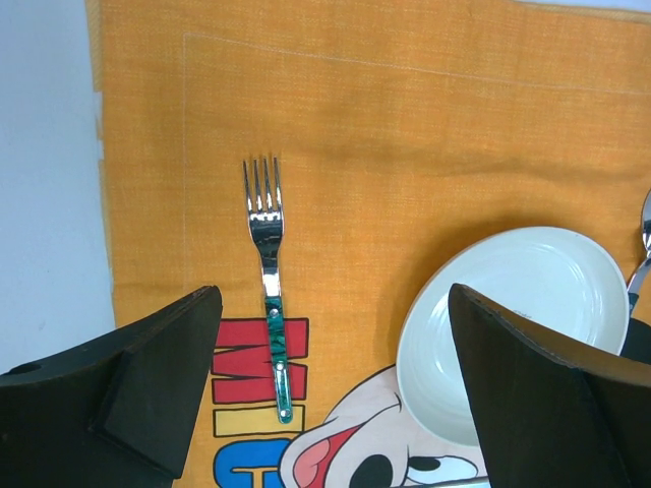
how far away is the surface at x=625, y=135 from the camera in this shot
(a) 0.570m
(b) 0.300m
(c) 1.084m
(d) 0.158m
b
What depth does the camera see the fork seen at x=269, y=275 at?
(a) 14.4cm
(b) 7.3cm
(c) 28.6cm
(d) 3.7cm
c
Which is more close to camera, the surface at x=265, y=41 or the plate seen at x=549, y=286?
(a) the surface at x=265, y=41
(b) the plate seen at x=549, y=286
a
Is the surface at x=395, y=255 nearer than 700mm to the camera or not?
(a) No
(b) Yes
b
